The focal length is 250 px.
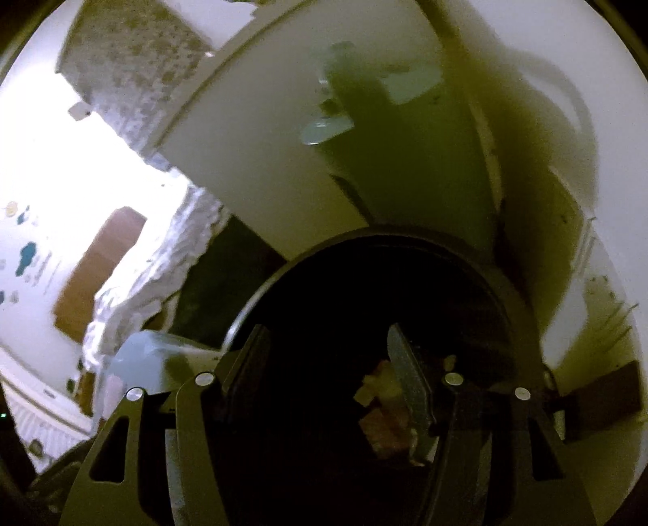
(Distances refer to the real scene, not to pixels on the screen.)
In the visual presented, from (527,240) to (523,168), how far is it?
5.34 inches

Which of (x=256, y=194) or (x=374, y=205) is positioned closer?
(x=374, y=205)

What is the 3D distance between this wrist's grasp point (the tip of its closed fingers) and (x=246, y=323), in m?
0.15

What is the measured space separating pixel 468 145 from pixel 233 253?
80.5cm

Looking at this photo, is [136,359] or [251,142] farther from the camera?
[251,142]

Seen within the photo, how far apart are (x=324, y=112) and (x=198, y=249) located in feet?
2.33

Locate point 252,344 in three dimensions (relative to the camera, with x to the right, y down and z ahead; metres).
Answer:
(-0.033, 0.034, 0.106)

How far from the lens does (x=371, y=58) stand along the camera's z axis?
0.14 metres

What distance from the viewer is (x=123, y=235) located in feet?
6.72

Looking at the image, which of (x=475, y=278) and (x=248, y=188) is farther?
(x=248, y=188)

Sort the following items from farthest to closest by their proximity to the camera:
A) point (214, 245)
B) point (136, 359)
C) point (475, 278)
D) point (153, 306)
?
1. point (214, 245)
2. point (153, 306)
3. point (136, 359)
4. point (475, 278)

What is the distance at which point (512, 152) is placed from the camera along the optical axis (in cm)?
26.5

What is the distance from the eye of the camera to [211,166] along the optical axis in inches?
17.83

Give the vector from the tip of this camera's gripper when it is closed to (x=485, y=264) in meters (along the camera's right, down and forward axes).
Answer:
(0.106, -0.040, 0.013)

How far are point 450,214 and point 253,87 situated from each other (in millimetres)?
356

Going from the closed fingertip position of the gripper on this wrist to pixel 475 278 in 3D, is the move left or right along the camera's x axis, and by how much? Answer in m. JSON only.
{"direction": "right", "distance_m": 0.099}

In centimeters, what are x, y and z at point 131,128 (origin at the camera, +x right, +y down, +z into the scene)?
(-165.2, -120.7, 139.7)

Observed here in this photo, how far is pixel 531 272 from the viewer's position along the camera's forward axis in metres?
0.33

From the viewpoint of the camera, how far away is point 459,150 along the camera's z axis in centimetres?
19.3

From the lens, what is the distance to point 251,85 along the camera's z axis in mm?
314

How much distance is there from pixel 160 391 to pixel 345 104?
29.5 centimetres

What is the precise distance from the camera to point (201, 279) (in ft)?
2.42

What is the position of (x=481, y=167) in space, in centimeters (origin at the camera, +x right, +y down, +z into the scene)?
(17.6, -11.4, 22.4)

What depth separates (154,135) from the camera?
38.2 cm

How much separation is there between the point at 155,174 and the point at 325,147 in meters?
2.42

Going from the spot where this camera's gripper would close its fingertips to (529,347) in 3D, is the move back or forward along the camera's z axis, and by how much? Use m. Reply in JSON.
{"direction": "back", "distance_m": 0.033}

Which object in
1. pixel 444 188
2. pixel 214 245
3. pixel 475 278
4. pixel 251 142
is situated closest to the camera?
pixel 475 278
